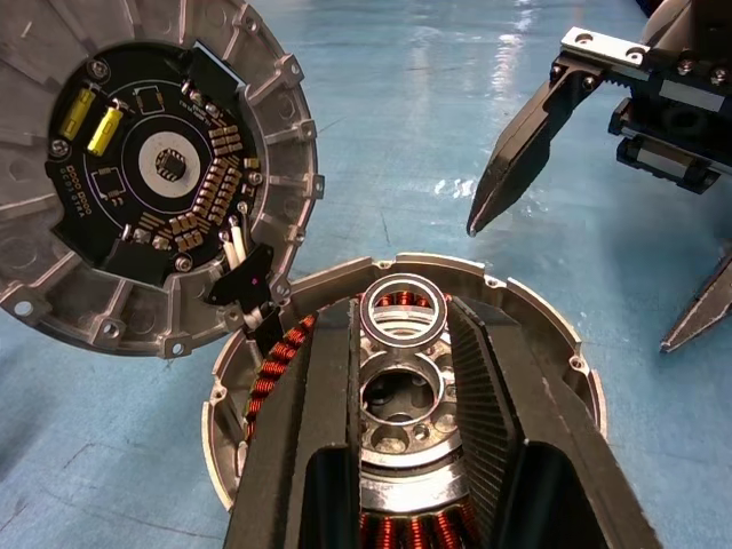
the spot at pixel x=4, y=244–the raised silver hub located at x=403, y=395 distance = 9.5cm.
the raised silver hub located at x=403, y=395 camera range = 12.2cm.
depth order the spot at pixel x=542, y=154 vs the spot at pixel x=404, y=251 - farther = The spot at pixel x=404, y=251.
